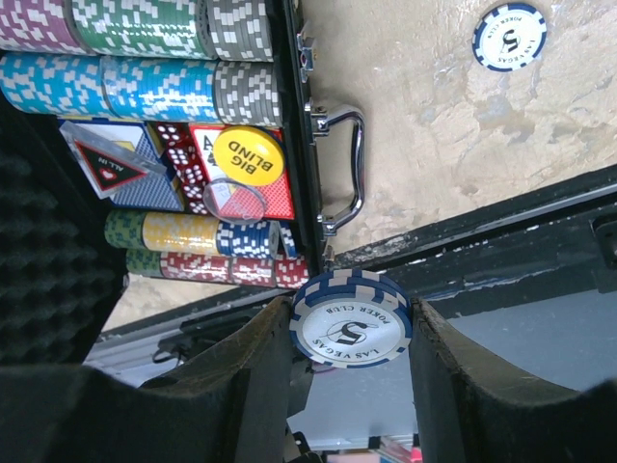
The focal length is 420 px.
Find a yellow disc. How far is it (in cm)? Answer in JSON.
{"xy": [247, 149], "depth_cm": 28.5}
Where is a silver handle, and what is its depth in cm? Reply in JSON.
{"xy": [343, 113], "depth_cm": 28.0}
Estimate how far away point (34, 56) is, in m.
0.253
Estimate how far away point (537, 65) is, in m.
0.261
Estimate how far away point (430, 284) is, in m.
0.451
